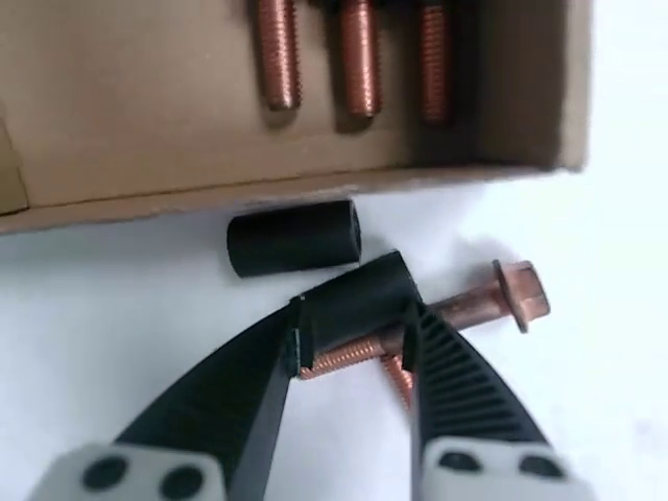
Range to the surface at 331,76?
A: 24.8 cm
B: 12.1 cm
B: 12.1 cm
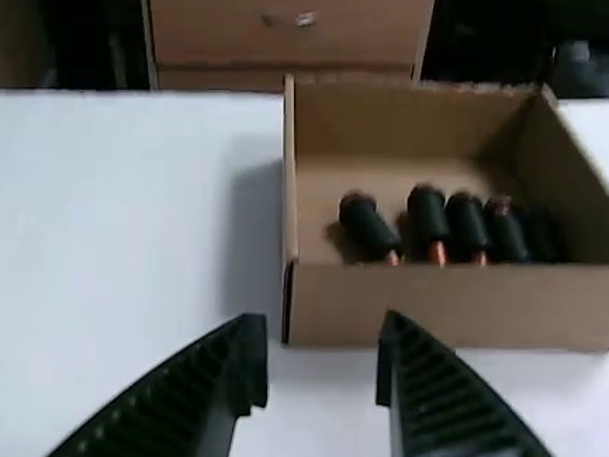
Range to the surface at 481,97?
A: 10.3 cm
B: 39.3 cm
C: 76.8 cm
D: 20.1 cm
B: 39.3 cm
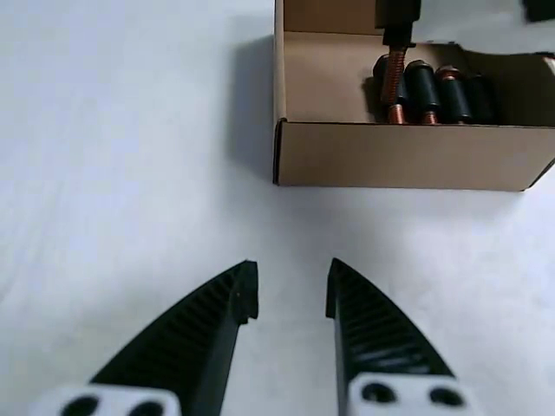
Range to the surface at 394,350?
A: 23.9 cm
B: 14.5 cm
C: 8.9 cm
D: 39.3 cm
C: 8.9 cm
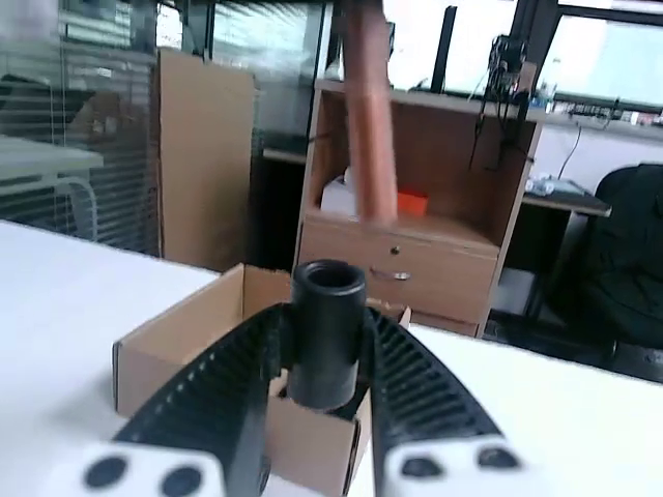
Range to the surface at 415,384?
A: 9.6 cm
B: 4.4 cm
A: 9.6 cm
